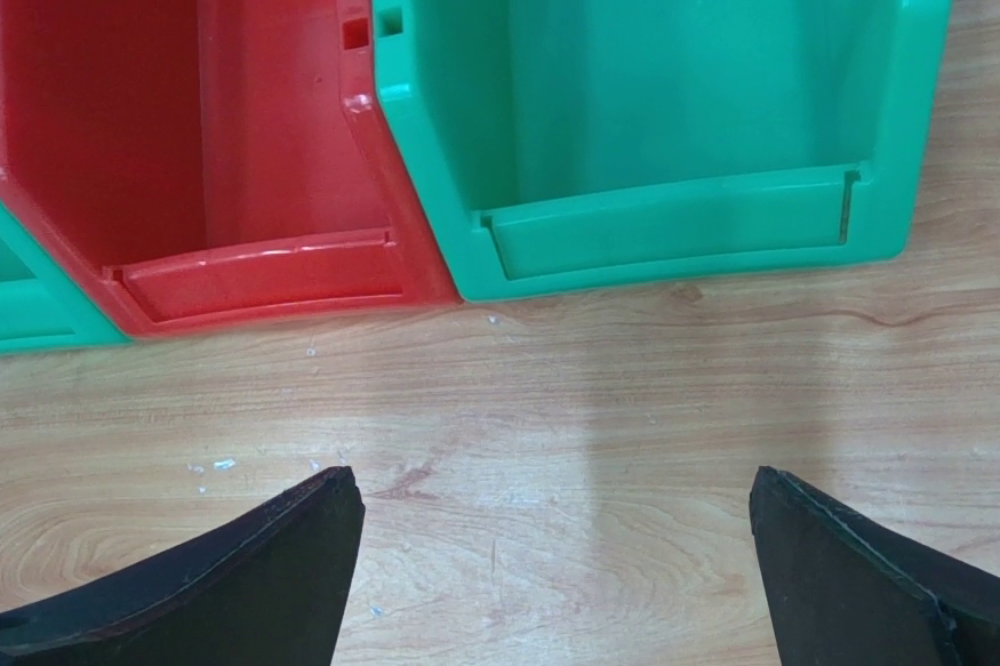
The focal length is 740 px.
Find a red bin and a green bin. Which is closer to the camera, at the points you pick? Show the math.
Red bin: at (186, 153), depth ≈ 26.5 cm
Green bin: at (654, 138), depth ≈ 23.1 cm
Comparison: 23.1 < 26.5
Closer to the camera: green bin
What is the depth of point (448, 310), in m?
0.249
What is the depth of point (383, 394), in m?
0.254
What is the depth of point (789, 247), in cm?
18.9
